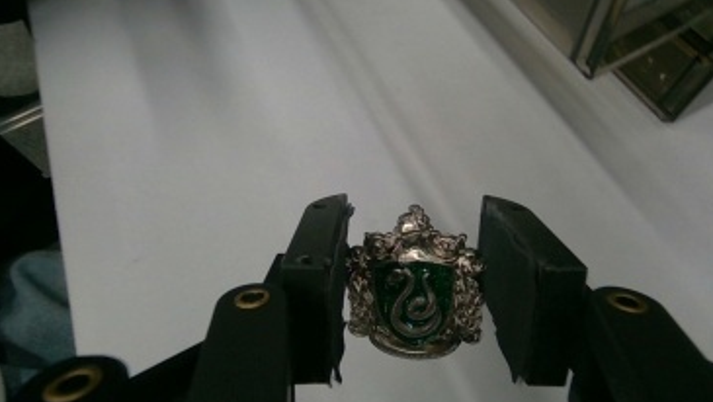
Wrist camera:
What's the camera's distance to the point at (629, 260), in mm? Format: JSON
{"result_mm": 152}
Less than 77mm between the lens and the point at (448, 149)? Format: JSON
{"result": false}
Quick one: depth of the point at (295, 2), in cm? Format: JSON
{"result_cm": 23.5}
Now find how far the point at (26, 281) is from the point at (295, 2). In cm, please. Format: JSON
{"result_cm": 27.4}
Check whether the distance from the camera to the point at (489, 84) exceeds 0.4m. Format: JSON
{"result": false}
